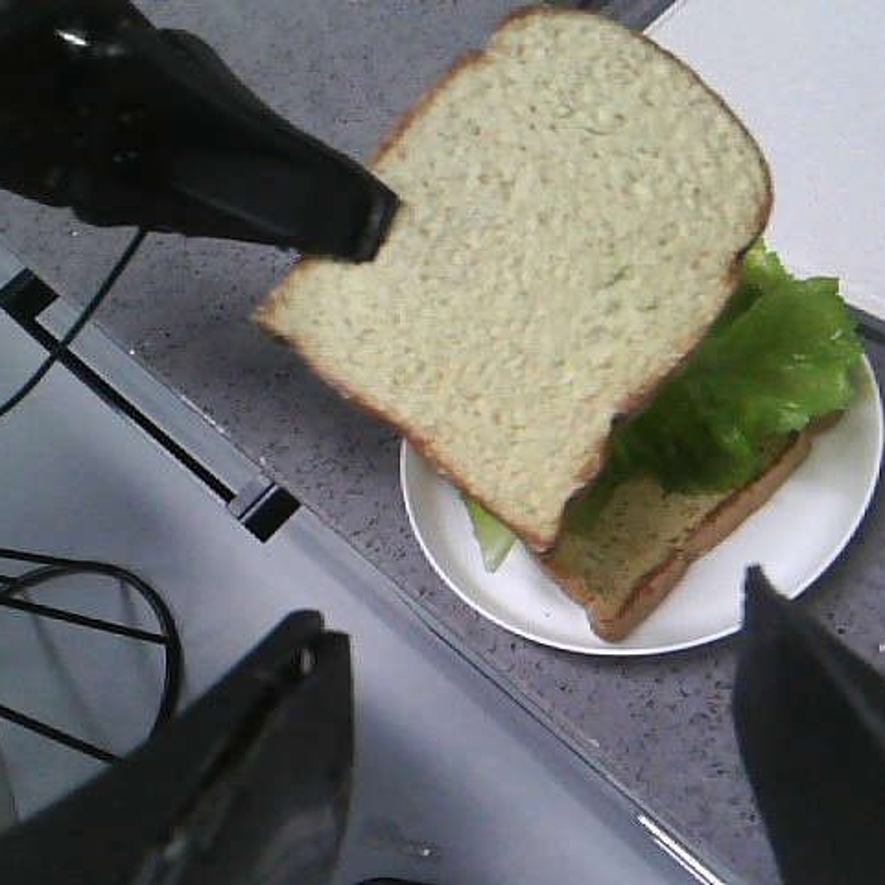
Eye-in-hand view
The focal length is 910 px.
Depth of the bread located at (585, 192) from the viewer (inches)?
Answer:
10.1in
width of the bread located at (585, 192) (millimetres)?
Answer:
107mm
